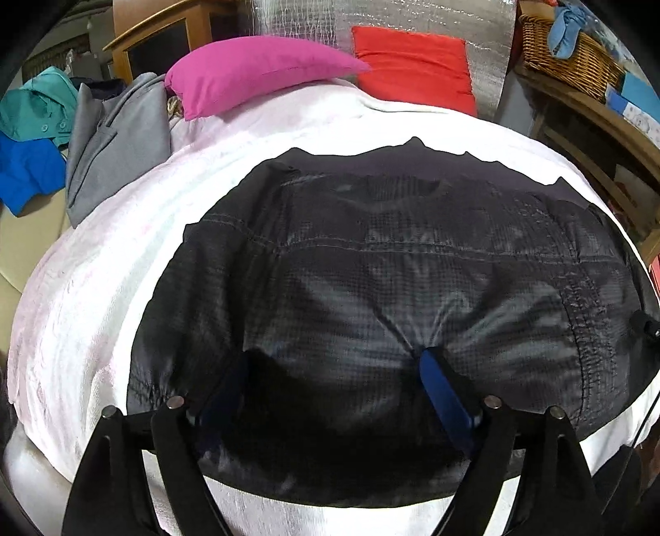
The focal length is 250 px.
Out of the surface at column 262, row 183 and the dark jacket at column 392, row 268, which one is the farther away? Return JSON.
=> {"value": "surface at column 262, row 183"}
At what distance from the camera does the surface at column 495, row 229 appear in cm? Return JSON.
=> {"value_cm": 13.7}
Find how much deeper the surface at column 373, row 261 is than the surface at column 399, row 455 in this image. Give it in cm. Return JSON.
=> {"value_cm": 5.0}
What distance separates the surface at column 495, row 229 from the surface at column 395, row 158 in cm? Return JSON.
=> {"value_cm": 14.5}
whether the surface at column 235, row 384 is farther from the viewer than the surface at column 380, row 187
Return JSON.
=> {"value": false}
